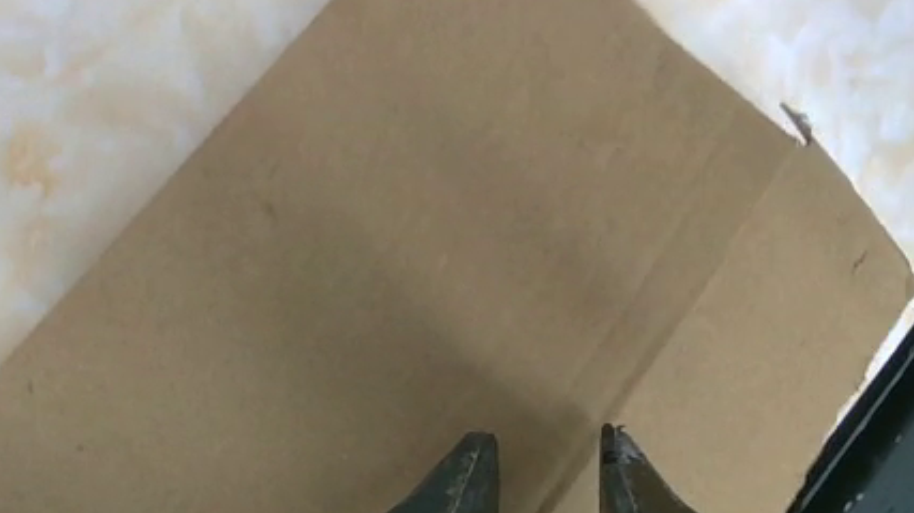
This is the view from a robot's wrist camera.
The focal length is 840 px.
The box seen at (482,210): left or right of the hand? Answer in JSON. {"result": "left"}
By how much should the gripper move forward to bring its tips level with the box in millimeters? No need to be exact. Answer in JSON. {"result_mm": 44}
